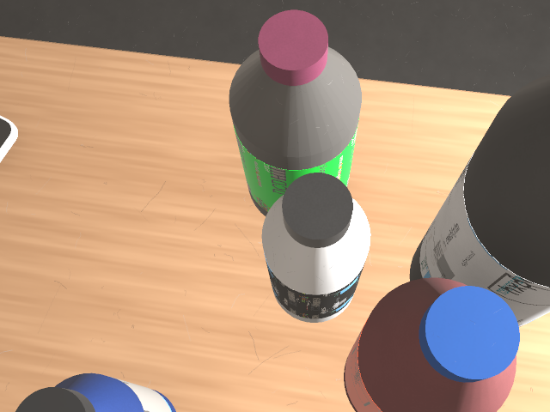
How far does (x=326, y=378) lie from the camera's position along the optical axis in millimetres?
394

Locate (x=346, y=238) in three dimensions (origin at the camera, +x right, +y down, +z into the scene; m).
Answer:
(0.032, 0.014, 0.294)

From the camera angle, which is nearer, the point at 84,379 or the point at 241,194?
the point at 84,379

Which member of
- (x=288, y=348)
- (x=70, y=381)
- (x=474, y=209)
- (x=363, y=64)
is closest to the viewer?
(x=474, y=209)

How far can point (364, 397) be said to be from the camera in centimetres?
30.1

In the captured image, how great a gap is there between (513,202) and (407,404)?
0.283ft

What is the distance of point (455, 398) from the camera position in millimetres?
237

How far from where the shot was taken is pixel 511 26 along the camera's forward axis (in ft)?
4.215

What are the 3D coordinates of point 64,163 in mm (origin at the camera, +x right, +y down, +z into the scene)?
(-143, -29, 448)

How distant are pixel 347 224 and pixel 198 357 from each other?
0.171 meters

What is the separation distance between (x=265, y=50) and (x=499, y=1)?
46.01 inches

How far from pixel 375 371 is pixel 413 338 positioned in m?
0.030

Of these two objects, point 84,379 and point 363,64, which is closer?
point 84,379

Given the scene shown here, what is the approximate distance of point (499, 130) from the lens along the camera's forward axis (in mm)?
234

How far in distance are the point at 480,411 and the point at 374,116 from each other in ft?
0.800

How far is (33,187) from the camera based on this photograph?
0.443m

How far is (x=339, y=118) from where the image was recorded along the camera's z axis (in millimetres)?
313

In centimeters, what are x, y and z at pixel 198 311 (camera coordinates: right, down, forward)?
(-4.7, 6.6, 41.1)

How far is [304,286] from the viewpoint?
1.018ft

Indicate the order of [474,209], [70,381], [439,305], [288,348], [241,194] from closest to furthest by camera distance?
1. [439,305]
2. [474,209]
3. [70,381]
4. [288,348]
5. [241,194]

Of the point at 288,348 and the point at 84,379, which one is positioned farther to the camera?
the point at 288,348

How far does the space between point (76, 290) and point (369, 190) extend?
0.653 feet

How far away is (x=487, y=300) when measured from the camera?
215 mm
